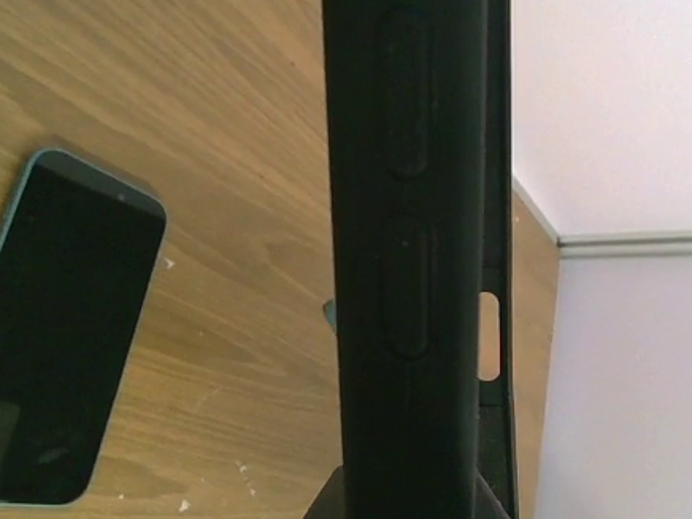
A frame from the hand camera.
Q: Depth to the surface at (527, 259), please. [centimeters]
A: approximately 76.9 cm
Q: Is the surface at (64, 199) more remote from the camera than the surface at (224, 26)?
A: no
Q: Can you tell how far the surface at (348, 69) is from the camera in centimeters?
A: approximately 5.3 cm
